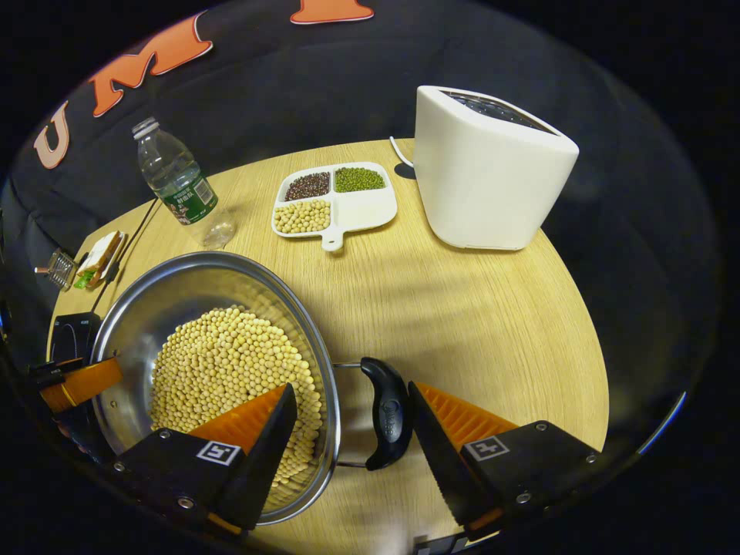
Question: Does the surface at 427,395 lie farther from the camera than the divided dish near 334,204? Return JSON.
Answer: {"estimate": false}

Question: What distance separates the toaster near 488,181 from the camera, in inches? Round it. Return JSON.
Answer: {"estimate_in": 7}

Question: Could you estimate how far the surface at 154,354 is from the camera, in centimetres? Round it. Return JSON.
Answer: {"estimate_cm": 19}

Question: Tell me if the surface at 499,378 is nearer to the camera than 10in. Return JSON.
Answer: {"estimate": true}

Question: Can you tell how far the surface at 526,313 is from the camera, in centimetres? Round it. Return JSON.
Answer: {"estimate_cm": 21}

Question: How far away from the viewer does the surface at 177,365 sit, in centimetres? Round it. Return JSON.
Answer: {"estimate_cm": 19}

